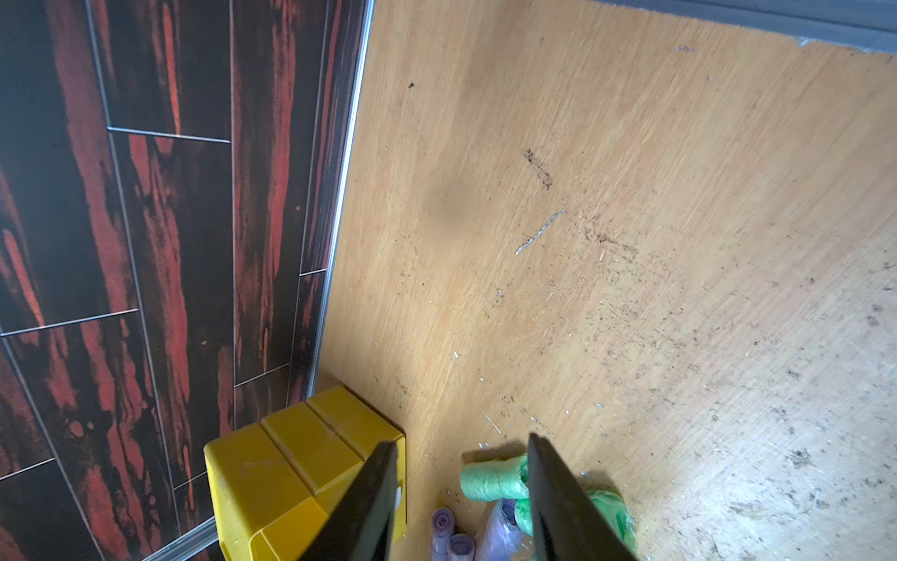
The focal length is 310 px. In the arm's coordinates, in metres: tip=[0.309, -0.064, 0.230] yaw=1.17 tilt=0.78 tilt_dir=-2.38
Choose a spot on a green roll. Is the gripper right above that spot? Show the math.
Green roll: pixel (493, 480)
Where the gripper would land: (640, 306)
Gap right in the image ≈ -0.120 m
Gap up in the image ≈ -0.206 m
Image right, in the arm's axes = (cos(yaw), sin(yaw)) = (cos(1.17), sin(1.17)) = (0.390, 0.921)
Image up, in the arm's axes = (-sin(yaw), cos(yaw)) = (-0.921, 0.390)
Move = gap right × image right + gap up × image up = -0.120 × (0.390, 0.921) + (-0.206) × (-0.921, 0.390) = (0.143, -0.191) m
Target = tip + move = (0.309, -0.064) + (0.143, -0.191) = (0.452, -0.255) m
Distance to move = √(0.143² + (-0.191)²) = 0.239 m
Lined up (within 0.02 m)? 0.239 ≥ 0.02, so no
